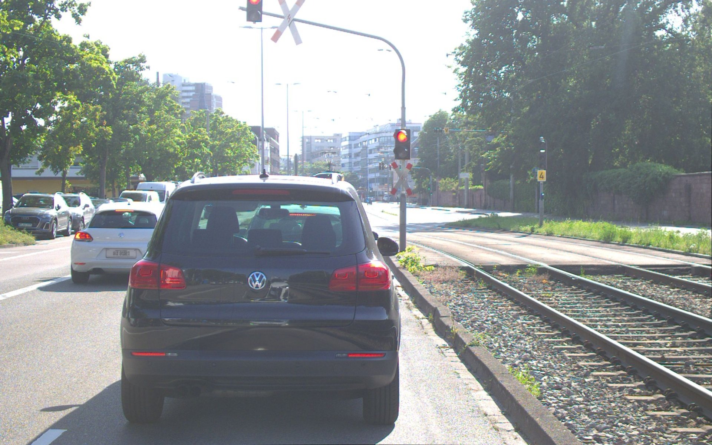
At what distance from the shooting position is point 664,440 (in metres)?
8.29

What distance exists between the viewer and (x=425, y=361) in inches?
481

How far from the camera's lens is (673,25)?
229ft

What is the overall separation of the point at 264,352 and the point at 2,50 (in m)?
46.7

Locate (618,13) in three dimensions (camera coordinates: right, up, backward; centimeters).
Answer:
(1468, 1122, -7037)

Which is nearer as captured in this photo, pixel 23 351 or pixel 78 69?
pixel 23 351

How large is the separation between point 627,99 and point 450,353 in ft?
187

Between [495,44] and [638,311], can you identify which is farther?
[495,44]

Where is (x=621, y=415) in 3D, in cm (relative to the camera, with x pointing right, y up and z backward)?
(193, -142, -918)

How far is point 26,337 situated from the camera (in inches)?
530

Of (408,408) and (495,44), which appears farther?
(495,44)

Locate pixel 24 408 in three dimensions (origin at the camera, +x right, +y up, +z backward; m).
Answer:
(-2.36, -1.35, -9.12)

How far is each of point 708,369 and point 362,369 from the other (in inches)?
192

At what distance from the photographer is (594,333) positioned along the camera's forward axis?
13.3 m

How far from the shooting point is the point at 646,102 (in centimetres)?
6734

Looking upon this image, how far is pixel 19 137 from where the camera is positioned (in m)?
52.8

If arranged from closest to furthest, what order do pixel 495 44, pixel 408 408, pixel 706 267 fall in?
pixel 408 408 → pixel 706 267 → pixel 495 44

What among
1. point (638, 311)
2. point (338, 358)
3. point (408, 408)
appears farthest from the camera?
point (638, 311)

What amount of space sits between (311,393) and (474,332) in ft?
19.8

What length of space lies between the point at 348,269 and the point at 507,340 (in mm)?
6313

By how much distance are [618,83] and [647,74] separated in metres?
1.95

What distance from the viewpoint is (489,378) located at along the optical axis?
35.8 feet

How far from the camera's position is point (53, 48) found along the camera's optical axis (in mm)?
51149
